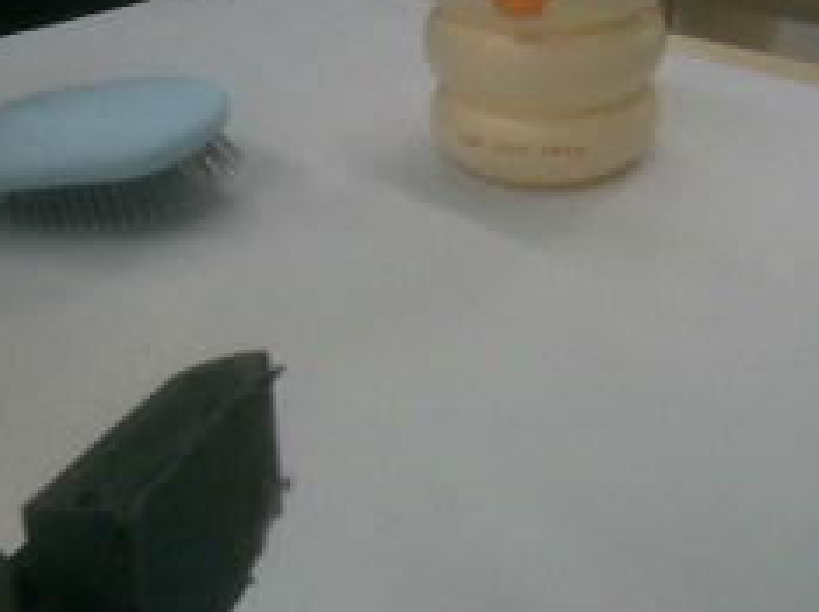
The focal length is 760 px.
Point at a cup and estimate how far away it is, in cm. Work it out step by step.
Location: (547, 43)
Endpoints: (428, 55), (659, 55)
Size in the image = 659 − 428 = 231 px
Physical size ≈ 9.5 cm
Depth = focal length × physical size ÷ size in the image = 760 × 9.5 ÷ 231 = 31.3 cm
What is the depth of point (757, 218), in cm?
30.9
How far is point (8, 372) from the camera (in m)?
0.240
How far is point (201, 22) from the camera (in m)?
0.541
